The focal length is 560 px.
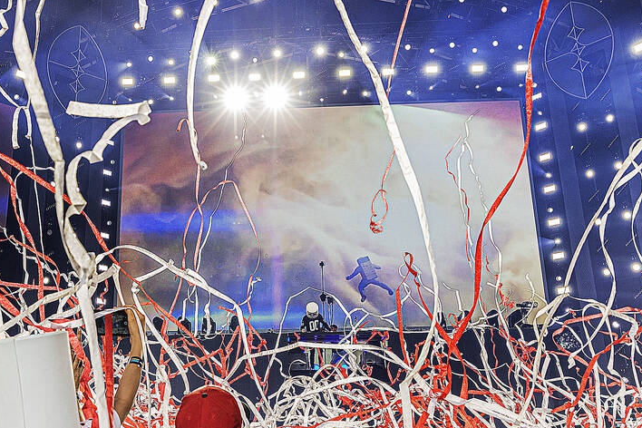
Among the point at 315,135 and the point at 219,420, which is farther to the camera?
the point at 315,135

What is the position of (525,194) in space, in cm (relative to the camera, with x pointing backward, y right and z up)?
(-995, 332, 33)

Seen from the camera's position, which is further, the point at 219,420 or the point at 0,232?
the point at 0,232

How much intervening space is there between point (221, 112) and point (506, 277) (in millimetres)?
5563

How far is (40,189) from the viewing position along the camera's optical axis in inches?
320

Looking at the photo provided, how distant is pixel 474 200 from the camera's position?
407 inches

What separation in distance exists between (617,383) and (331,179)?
7322 mm

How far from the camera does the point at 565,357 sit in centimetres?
752

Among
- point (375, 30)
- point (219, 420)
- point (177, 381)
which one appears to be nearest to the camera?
point (219, 420)

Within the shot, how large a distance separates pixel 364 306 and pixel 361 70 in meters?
3.90

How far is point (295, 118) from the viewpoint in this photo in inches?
392

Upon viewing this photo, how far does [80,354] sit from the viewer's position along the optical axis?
1271mm

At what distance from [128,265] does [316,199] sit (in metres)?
3.36

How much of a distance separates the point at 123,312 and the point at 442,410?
118cm

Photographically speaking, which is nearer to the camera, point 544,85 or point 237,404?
point 237,404

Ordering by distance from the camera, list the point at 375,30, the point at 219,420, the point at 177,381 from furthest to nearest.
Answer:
the point at 375,30 > the point at 177,381 > the point at 219,420

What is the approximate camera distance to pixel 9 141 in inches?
335

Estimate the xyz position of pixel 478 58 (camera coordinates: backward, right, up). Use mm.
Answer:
(-9733, 2529, 2563)

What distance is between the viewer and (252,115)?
9.82 metres

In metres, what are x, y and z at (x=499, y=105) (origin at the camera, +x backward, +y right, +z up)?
(-10.17, 2.98, 1.86)

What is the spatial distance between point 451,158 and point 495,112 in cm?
103

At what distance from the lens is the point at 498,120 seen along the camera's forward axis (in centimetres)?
1013

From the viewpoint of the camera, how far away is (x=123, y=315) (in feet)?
5.60
